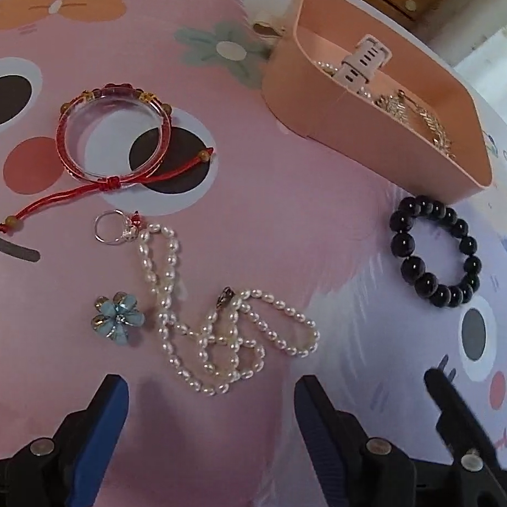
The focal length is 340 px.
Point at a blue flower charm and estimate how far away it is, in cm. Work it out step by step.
Location: (117, 317)
Edges: (106, 338), (129, 293)
Apparent size = √((129 - 106)² + (338 - 293)²) = 51 px
Actual size ≈ 2.1 cm
Depth = focal length × actual size / apparent size = 340 × 2.1 / 51 = 14.0 cm
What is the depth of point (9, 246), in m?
0.136
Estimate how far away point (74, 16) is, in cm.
16.7
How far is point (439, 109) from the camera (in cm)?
23.2
